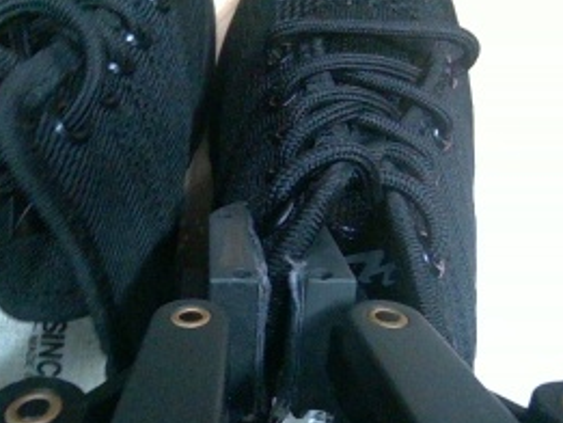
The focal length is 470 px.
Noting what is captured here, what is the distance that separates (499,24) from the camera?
240 millimetres

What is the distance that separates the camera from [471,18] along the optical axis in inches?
9.43

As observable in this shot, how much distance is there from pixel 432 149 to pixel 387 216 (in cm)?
3.9

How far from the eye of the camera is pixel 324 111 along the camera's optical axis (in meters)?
0.130

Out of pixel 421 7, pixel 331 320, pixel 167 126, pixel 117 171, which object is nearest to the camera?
pixel 331 320

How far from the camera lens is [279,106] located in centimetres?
13.0

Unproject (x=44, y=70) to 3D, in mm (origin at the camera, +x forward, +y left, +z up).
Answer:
(101, 54, 32)

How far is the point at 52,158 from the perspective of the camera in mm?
99

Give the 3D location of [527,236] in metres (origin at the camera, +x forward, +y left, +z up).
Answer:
(0.212, -0.102, -0.011)

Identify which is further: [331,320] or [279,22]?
[279,22]

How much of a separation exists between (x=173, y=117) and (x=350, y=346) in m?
0.093

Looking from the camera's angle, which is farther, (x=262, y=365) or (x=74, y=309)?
(x=74, y=309)

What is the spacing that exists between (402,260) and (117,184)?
0.232 feet

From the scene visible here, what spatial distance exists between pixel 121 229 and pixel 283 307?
2.13 inches

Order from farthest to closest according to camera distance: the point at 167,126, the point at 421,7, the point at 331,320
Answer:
1. the point at 421,7
2. the point at 167,126
3. the point at 331,320

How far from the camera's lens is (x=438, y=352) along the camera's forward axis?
6.9 centimetres

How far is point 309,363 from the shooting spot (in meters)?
0.084

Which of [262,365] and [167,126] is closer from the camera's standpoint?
[262,365]

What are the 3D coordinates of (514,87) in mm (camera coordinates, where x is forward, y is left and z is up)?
(232, -105, 56)

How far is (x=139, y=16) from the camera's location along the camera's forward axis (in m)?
0.129

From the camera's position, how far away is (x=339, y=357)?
7.7 centimetres

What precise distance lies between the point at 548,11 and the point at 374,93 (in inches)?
6.41

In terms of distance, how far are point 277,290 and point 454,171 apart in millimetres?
76
